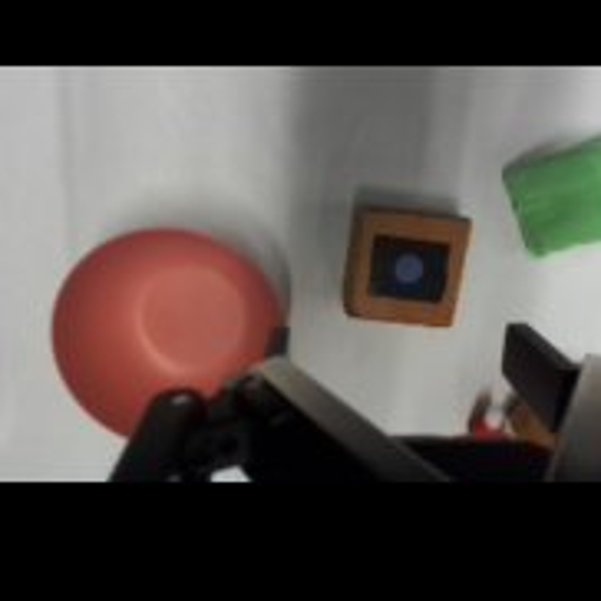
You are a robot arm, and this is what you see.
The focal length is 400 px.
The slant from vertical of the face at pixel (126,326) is 54°.
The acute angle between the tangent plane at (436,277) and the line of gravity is 89°.
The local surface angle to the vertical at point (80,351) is 21°.
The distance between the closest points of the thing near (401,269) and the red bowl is 5 centimeters.
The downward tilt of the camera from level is 75°.
